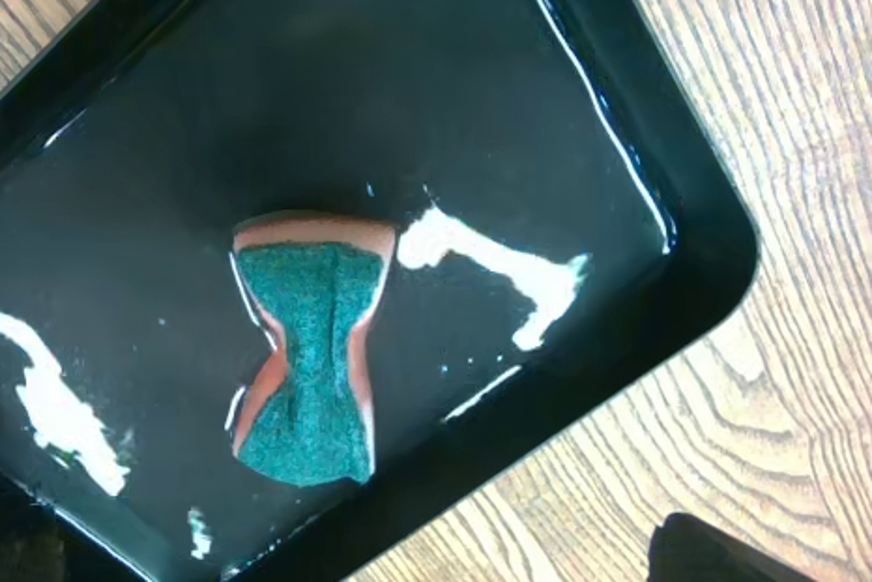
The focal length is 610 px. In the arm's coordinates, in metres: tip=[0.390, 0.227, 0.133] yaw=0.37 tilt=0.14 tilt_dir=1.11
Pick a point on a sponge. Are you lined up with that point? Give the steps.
Sponge: pixel (311, 257)
Where the gripper would land: (322, 316)
Error right in the picture ≈ -0.003 m
Error up in the picture ≈ 0.019 m
Picture right, in the arm's axes = (cos(yaw), sin(yaw)) = (cos(0.37), sin(0.37)) = (0.932, 0.362)
Picture up, in the arm's axes = (-sin(yaw), cos(yaw)) = (-0.362, 0.932)
Move = error right × picture right + error up × picture up = -0.003 × (0.932, 0.362) + 0.019 × (-0.362, 0.932) = (-0.010, 0.017) m
Goal = tip + move = (0.390, 0.227) + (-0.010, 0.017) = (0.380, 0.244) m
Distance to move = √((-0.010)² + 0.017²) = 0.01972 m
Lined up (within 0.02 m)? 0.01972 < 0.02, so yes
